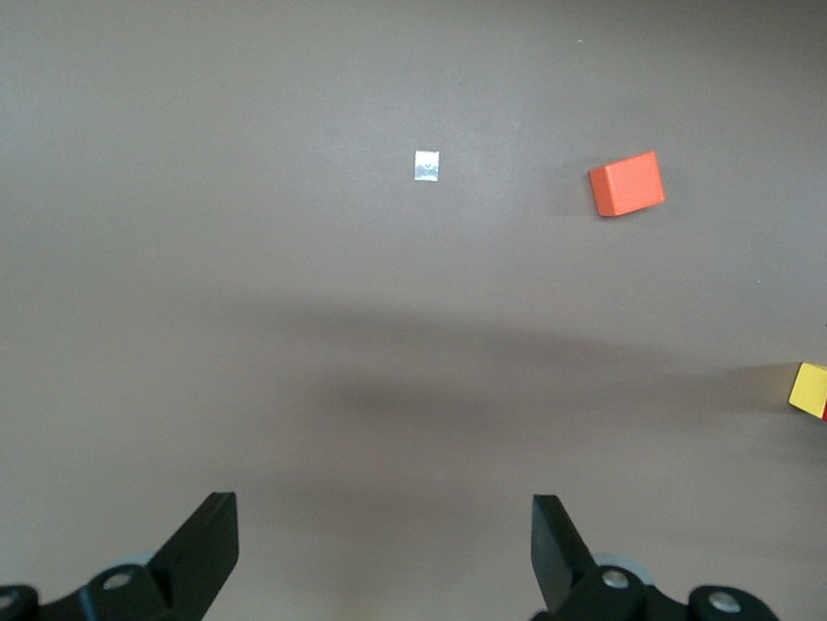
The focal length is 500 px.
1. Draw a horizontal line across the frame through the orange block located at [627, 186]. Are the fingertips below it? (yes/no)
Yes
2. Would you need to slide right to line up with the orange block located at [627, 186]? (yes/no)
Yes
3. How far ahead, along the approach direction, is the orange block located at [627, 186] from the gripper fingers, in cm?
32.1 centimetres
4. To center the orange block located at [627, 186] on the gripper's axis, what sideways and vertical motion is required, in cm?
Right 20.8 centimetres, then up 15.6 centimetres
